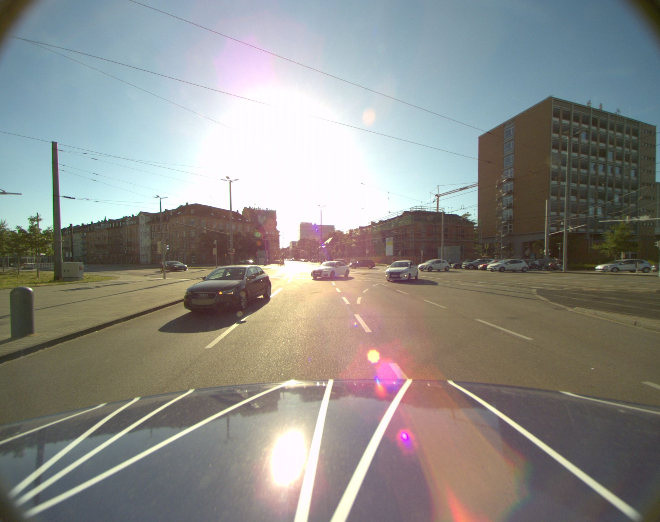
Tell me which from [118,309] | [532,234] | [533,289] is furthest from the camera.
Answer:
[532,234]

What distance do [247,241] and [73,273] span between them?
63754 mm

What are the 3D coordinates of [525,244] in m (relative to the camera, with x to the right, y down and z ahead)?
(49.76, -4.87, 59.35)

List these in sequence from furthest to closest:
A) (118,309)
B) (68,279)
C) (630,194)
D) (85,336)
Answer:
(630,194) → (68,279) → (118,309) → (85,336)

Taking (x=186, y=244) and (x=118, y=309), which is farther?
(x=186, y=244)

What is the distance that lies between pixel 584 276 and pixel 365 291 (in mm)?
22113

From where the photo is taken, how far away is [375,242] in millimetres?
75312

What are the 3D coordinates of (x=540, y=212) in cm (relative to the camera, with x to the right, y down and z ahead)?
(4944, -1192, 5478)

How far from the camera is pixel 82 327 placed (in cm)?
585

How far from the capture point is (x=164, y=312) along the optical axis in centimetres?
783

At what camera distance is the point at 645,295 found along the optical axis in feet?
34.9

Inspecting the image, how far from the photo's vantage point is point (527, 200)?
188 feet

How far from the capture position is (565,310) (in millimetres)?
7782

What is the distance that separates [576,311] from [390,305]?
5.98 meters

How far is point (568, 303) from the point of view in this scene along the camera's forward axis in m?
8.88

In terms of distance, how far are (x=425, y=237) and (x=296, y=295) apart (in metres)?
54.1

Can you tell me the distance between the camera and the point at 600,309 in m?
7.96

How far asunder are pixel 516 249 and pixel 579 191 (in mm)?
19035

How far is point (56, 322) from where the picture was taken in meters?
6.37

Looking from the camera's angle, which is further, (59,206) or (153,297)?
(59,206)

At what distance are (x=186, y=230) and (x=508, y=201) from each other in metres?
93.0

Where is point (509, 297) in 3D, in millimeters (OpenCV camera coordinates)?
(8070, 1512, 10486)

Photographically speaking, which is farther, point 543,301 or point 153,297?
point 153,297
